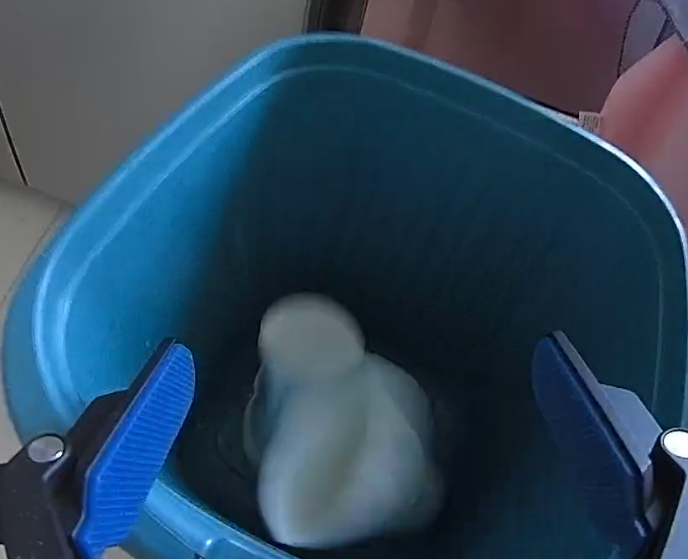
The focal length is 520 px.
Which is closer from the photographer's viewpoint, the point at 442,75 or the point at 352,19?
the point at 442,75

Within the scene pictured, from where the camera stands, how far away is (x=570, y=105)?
1.776 ft

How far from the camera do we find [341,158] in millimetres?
187

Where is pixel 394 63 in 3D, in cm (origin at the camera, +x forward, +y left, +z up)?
(15.4, -1.6, 6.9)

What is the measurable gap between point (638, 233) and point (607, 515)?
114 millimetres

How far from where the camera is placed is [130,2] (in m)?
0.445

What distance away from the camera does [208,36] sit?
0.468 m

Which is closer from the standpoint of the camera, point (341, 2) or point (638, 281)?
point (638, 281)

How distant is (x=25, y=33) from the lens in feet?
1.630

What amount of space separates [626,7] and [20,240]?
3.288 feet

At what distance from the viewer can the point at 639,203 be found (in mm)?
149

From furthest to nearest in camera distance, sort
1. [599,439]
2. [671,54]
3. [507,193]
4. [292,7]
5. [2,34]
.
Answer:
[2,34] > [292,7] > [671,54] > [507,193] > [599,439]

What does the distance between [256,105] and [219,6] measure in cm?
34.9

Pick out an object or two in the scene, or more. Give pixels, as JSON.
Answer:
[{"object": "teal bin", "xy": [357, 200]}]

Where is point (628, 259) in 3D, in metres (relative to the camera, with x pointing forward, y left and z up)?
(0.158, -0.097, 0.004)

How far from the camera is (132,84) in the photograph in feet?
1.767

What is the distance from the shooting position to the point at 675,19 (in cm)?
26.9

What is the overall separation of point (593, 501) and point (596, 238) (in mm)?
114
